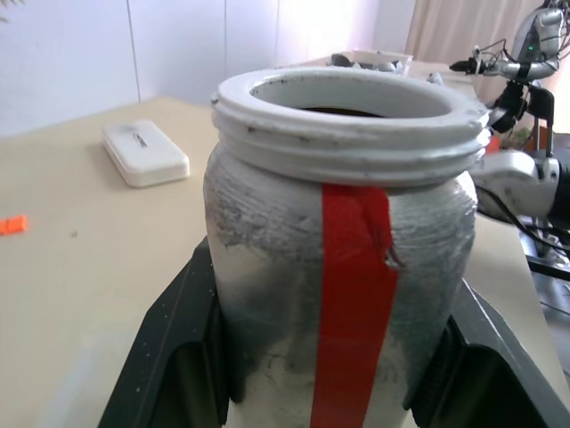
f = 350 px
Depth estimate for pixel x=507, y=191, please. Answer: The depth is 29.7 cm.
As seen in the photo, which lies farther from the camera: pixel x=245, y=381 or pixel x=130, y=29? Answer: Pixel x=130, y=29.
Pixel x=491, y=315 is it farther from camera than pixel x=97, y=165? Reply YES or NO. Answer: NO
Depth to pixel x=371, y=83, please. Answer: Somewhere near 6.9 cm.
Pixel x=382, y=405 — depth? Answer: It's roughly 6.4 cm from the lens.
